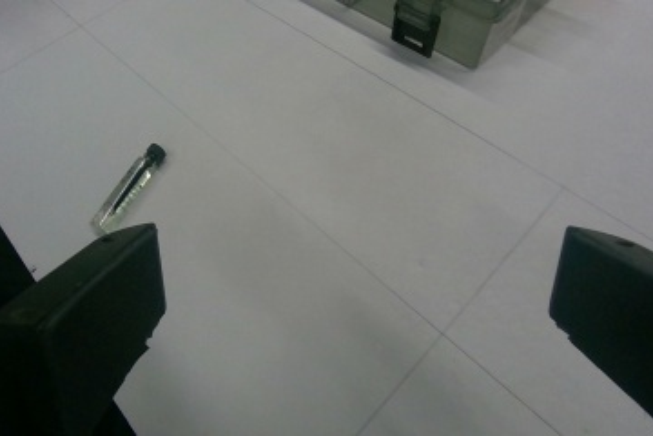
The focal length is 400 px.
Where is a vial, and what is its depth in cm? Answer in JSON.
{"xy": [127, 189], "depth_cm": 19.7}
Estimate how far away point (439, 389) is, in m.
0.150
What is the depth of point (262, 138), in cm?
21.4
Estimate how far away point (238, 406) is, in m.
0.153
